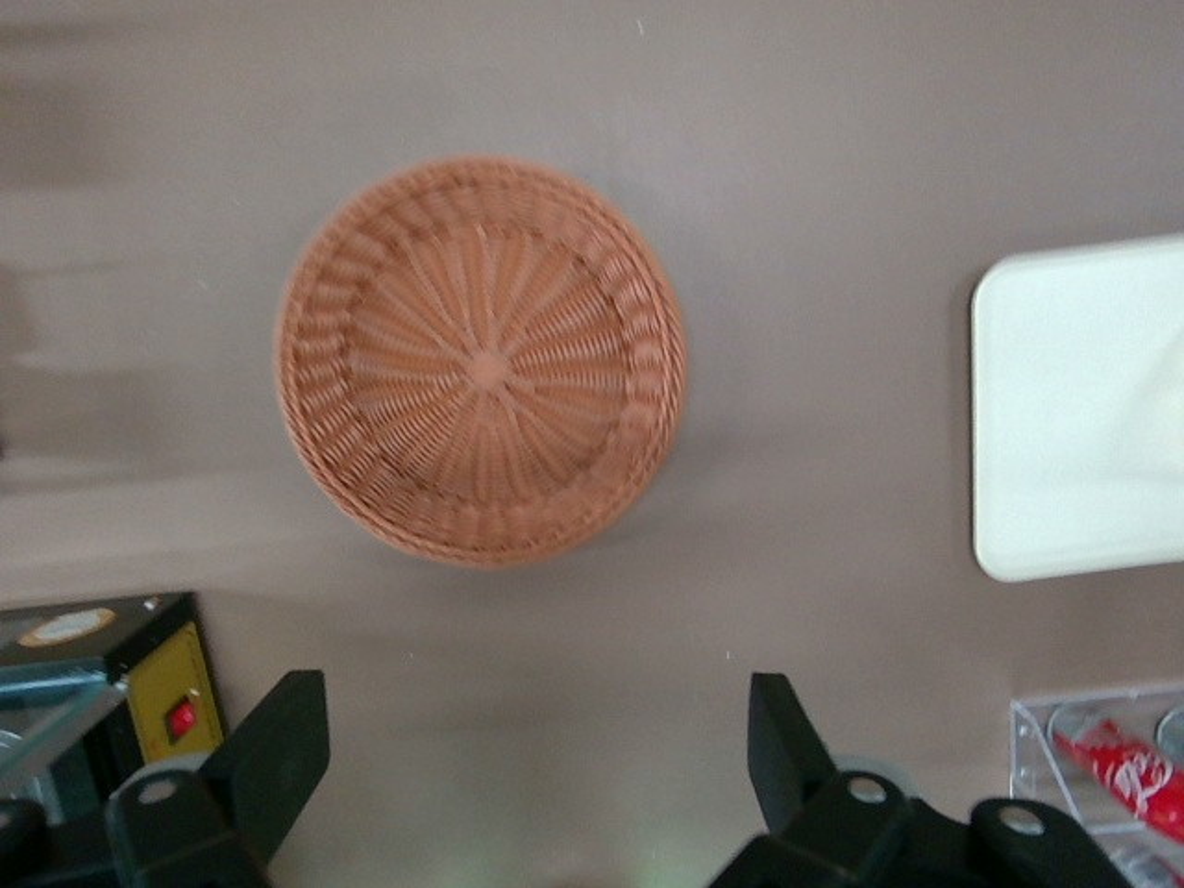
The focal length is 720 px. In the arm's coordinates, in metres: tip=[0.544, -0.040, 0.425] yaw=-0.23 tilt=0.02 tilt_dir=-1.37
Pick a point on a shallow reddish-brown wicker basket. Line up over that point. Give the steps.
Shallow reddish-brown wicker basket: pixel (478, 341)
Where the gripper would land: (575, 426)
Offset right in the picture ≈ -0.074 m
Offset up in the picture ≈ 0.068 m
Picture right, in the arm's axes = (cos(yaw), sin(yaw)) = (cos(-0.23), sin(-0.23)) = (0.974, -0.228)
Picture up, in the arm's axes = (-sin(yaw), cos(yaw)) = (0.228, 0.974)
Move = offset right · picture right + offset up · picture up = -0.074 · (0.974, -0.228) + 0.068 · (0.228, 0.974) = (-0.057, 0.083) m
Target = tip + move = (0.544, -0.040) + (-0.057, 0.083) = (0.487, 0.043) m
Length of the move = √((-0.057)² + 0.083²) = 0.101 m
Lined up before moving (within 0.02 m)? 0.101 ≥ 0.02, so no
